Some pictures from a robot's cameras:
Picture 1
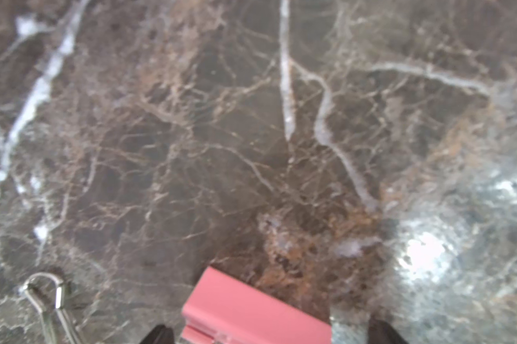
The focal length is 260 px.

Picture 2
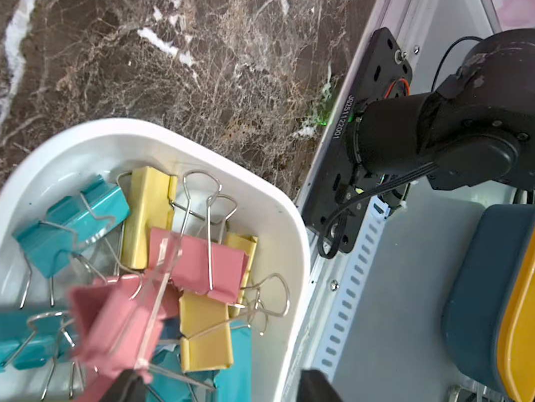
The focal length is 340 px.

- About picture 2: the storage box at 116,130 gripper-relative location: left by 40mm; up by 51mm; forward by 64mm
